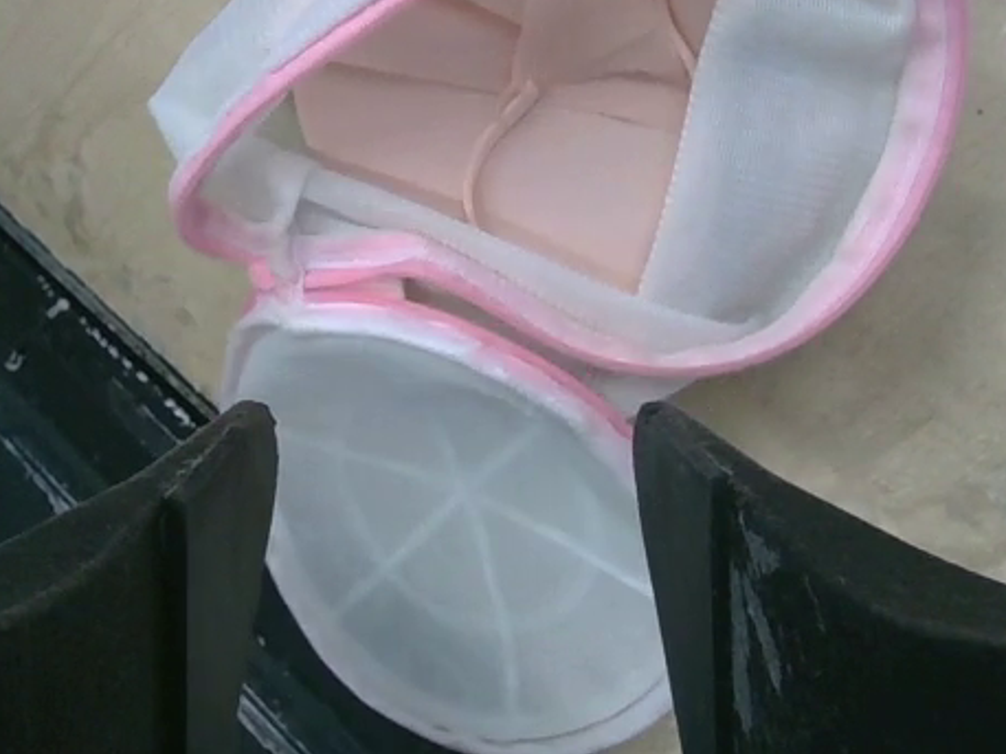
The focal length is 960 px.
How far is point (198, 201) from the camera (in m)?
0.23
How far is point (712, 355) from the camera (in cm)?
22.4
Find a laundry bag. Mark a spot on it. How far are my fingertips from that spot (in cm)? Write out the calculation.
Where the fingertips would meet: at (453, 419), depth ≈ 15.0 cm
Laundry bag: at (559, 108), depth ≈ 23.6 cm
Forward = object depth - fingertip depth = 23.6 - 15.0 = 8.6 cm
Right of the fingertips ≈ 2.5 cm
Down from the fingertips ≈ -6.8 cm
Straight-line distance = √(forward² + right² + down²) = √(8.6² + 2.5² + (-6.8)²) = 11.2 cm
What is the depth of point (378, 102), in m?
0.24
